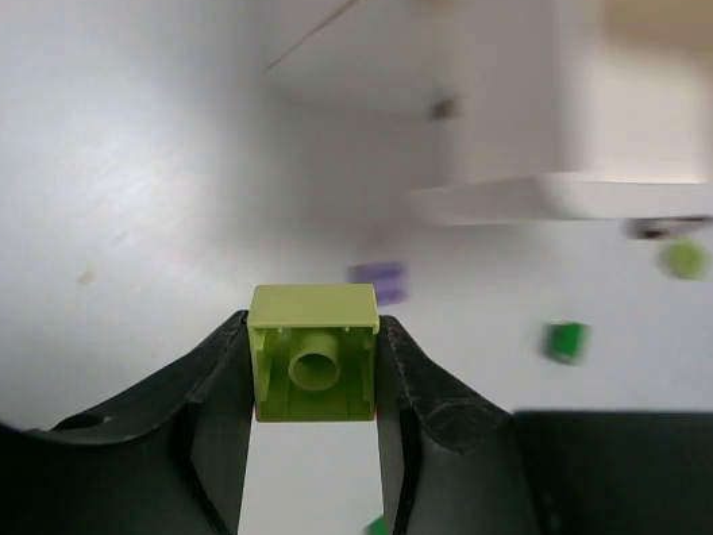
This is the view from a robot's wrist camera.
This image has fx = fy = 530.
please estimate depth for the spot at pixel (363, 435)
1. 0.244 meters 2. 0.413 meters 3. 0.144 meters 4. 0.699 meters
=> 2.
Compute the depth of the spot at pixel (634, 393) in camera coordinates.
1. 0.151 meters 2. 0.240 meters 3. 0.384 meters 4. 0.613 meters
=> 4.
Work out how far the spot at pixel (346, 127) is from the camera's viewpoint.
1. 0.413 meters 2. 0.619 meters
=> 1.
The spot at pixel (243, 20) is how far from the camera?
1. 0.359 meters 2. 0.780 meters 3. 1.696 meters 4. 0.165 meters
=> 1.
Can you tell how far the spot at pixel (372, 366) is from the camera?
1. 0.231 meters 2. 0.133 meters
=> 2.
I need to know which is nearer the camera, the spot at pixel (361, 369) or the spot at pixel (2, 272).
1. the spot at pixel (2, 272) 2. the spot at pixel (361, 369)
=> 2.
